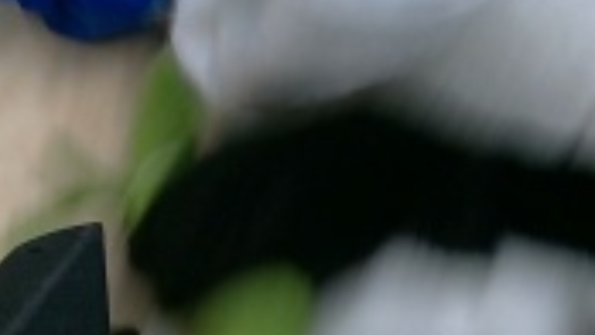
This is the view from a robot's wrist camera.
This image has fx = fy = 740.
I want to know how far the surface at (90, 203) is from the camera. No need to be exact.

That's 26 centimeters.

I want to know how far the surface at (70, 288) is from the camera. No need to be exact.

That's 8 centimeters.

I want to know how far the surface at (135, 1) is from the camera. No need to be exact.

That's 28 centimeters.

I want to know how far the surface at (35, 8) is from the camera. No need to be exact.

That's 29 centimeters.

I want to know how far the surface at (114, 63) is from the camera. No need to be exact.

That's 30 centimeters.

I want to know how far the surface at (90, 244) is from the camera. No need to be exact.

That's 9 centimeters.

